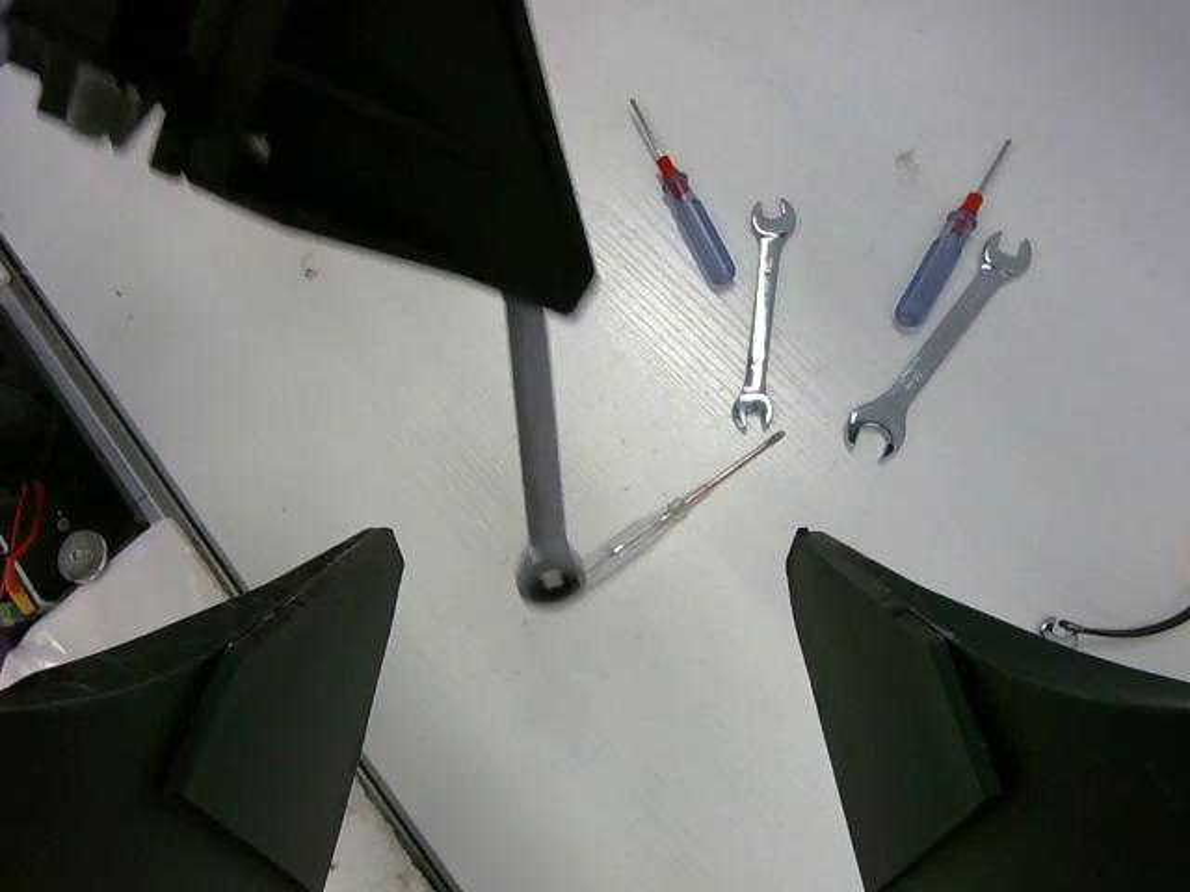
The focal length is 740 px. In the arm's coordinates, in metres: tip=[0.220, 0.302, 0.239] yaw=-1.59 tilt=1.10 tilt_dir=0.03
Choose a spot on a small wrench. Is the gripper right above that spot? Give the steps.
Small wrench: at (774, 231)
Spot straight below the gripper: (641, 591)
Error right in the picture ≈ 0.078 m
Error up in the picture ≈ 0.198 m
Picture right, in the arm's axes = (cos(yaw), sin(yaw)) = (cos(-1.59), sin(-1.59)) = (-0.019, -1.000)
Picture up, in the arm's axes = (-sin(yaw), cos(yaw)) = (1.000, -0.019)
Move = error right × picture right + error up × picture up = 0.078 × (-0.019, -1.000) + 0.198 × (1.000, -0.019) = (0.197, -0.082) m
Target = tip + move = (0.220, 0.302) + (0.197, -0.082) = (0.417, 0.220) m
Length of the move = √(0.197² + (-0.082)²) = 0.213 m
Lined up (within 0.02 m)? 0.213 ≥ 0.02, so no
